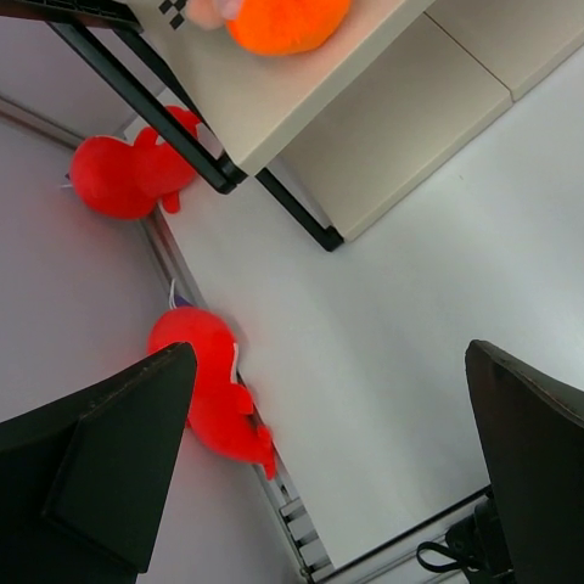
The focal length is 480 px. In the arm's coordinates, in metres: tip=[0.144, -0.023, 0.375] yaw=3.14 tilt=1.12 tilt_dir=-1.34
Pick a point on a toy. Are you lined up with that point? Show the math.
Toy: at (223, 422)
Going straight down, the gripper lands at: (489, 377)
Error right in the picture: about -0.297 m
Error up in the picture: about -0.050 m
Picture right, in the arm's axes = (cos(yaw), sin(yaw)) = (cos(3.14), sin(3.14)) = (-1.000, 0.002)
Picture up, in the arm's axes = (-sin(yaw), cos(yaw)) = (-0.002, -1.000)
Move = error right * picture right + error up * picture up = -0.297 * (-1.000, 0.002) + (-0.050) * (-0.002, -1.000) = (0.297, 0.049) m
New position = tip + move = (0.144, -0.023) + (0.297, 0.049) = (0.441, 0.026) m
Distance to move = sqrt(0.297^2 + 0.049^2) = 0.301 m
Lined up (within 0.02 m)? 0.301 >= 0.02, so no
